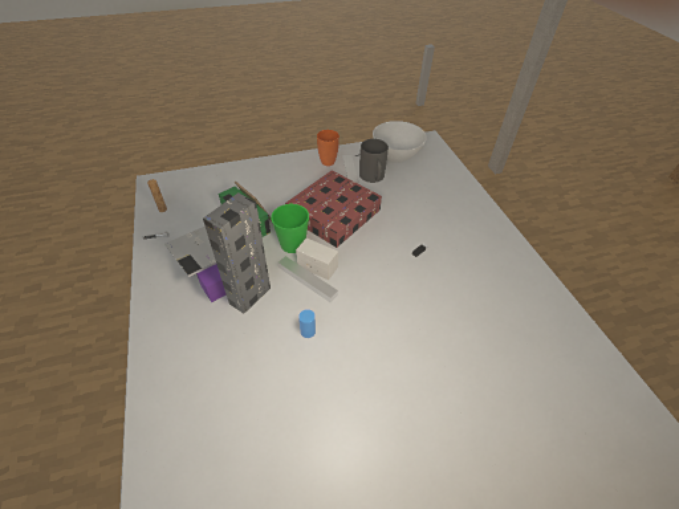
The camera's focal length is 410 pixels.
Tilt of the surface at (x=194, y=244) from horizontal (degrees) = 18
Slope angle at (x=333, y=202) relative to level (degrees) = 0
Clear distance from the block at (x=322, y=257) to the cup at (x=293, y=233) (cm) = 1
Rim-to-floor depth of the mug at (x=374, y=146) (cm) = 9
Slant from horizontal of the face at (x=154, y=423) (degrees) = 0
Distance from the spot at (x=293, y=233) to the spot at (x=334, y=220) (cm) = 11
